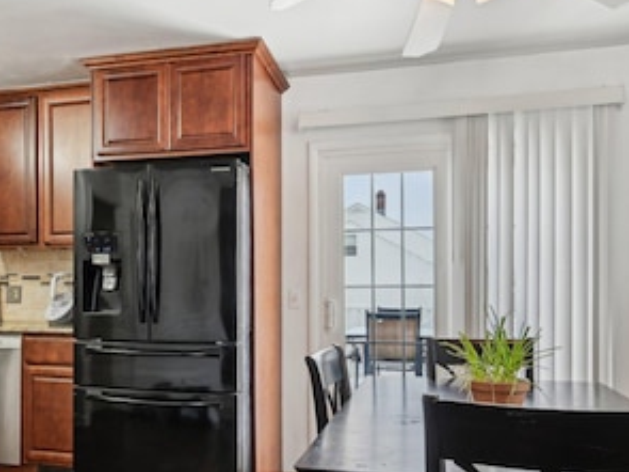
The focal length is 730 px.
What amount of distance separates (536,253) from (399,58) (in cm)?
129

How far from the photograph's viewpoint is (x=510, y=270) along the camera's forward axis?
4152 millimetres

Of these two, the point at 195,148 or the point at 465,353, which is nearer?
the point at 465,353

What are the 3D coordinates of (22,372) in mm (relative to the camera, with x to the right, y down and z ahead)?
(-1659, 777, 3927)

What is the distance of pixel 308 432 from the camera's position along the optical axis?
4319 mm

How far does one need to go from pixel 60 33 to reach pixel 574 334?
305 centimetres

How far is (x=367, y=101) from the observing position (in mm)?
4349

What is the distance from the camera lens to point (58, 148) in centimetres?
423

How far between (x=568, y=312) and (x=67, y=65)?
9.93ft

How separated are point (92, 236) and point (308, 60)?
1563 millimetres

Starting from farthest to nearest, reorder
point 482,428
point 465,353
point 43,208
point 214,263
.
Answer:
1. point 43,208
2. point 214,263
3. point 465,353
4. point 482,428

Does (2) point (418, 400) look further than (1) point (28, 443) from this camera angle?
No

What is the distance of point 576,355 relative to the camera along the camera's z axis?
4070 mm

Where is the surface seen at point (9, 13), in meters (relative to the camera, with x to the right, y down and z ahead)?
(-1.40, -1.02, 3.19)

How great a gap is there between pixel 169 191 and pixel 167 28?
0.78m

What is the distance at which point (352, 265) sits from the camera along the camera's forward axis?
173 inches

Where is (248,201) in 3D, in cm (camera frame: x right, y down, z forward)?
(-34, -17, 368)

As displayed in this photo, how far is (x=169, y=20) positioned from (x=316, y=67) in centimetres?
115

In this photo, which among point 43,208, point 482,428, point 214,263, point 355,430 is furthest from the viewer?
point 43,208

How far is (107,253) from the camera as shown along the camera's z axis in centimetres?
359

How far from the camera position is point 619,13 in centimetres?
369

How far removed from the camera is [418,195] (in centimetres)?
435
